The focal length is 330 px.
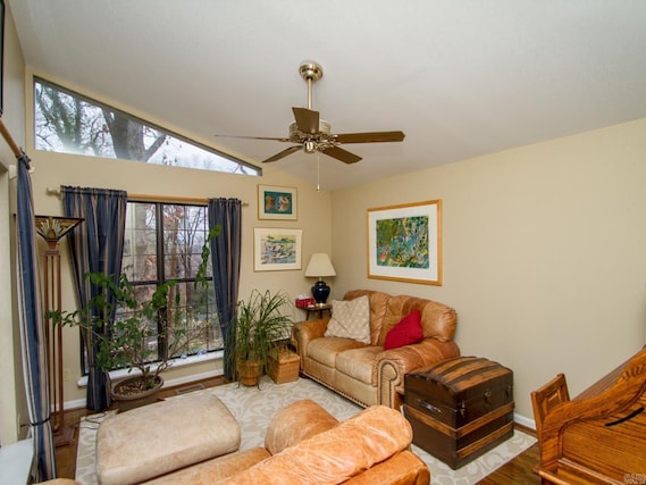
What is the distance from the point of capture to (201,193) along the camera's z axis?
3.97 meters

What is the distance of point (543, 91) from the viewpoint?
2.15m

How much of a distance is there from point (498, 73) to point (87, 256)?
3.82m

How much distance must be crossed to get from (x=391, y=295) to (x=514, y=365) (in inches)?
56.5

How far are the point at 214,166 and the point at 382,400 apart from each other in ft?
10.7

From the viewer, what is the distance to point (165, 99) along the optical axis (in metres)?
3.20

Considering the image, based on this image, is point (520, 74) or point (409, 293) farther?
point (409, 293)

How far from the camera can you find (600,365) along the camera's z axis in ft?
7.98

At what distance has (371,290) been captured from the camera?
4319mm

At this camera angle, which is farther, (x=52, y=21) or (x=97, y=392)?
(x=97, y=392)

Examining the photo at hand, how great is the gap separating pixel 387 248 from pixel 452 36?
2.53m

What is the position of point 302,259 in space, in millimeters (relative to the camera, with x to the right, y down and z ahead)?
(-298, 246, 4718)

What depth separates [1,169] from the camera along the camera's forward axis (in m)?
1.99

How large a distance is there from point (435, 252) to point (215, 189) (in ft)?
8.89

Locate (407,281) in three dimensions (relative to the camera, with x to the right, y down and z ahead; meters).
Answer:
(0.98, 0.45, 3.85)

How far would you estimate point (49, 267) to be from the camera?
3125 millimetres

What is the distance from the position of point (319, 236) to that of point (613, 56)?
363 cm

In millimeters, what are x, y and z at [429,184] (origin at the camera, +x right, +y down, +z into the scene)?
(1161, -631, 3596)

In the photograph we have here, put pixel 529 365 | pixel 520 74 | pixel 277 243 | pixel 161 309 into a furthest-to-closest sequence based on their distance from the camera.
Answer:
pixel 277 243 → pixel 161 309 → pixel 529 365 → pixel 520 74

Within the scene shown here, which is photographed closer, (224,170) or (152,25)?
(152,25)

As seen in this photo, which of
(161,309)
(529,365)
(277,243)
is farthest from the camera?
(277,243)

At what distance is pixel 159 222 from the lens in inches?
149

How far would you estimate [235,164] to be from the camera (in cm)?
427
